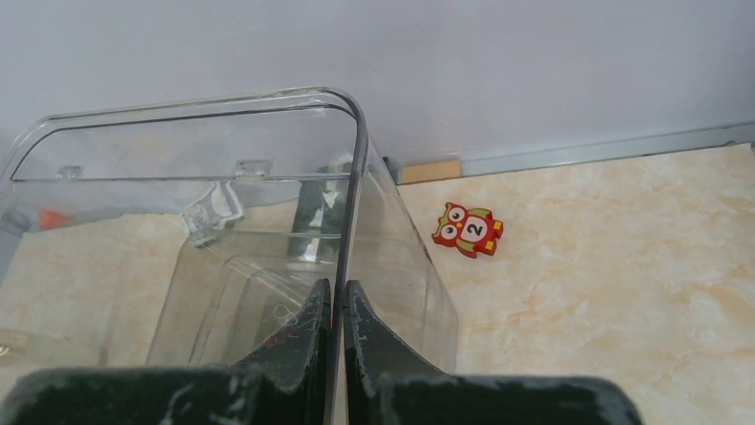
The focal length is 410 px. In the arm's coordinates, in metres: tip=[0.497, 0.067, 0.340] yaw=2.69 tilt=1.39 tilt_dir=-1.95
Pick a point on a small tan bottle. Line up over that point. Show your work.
Small tan bottle: pixel (9, 346)
Where the gripper would land: (453, 400)
Gap right in the picture ≈ -0.226 m
Gap up in the picture ≈ 0.005 m
Picture right, in the arm's axes = (cos(yaw), sin(yaw)) = (cos(2.69), sin(2.69)) = (-0.900, 0.436)
Picture up, in the arm's axes = (-sin(yaw), cos(yaw)) = (-0.436, -0.900)
Move = gap right × picture right + gap up × picture up = -0.226 × (-0.900, 0.436) + 0.005 × (-0.436, -0.900) = (0.201, -0.103) m
Target = tip + move = (0.497, 0.067) + (0.201, -0.103) = (0.698, -0.036) m
Distance to move = √(0.201² + (-0.103)²) = 0.226 m
Lined up to begin with (within 0.02 m)? 0.226 ≥ 0.02, so no
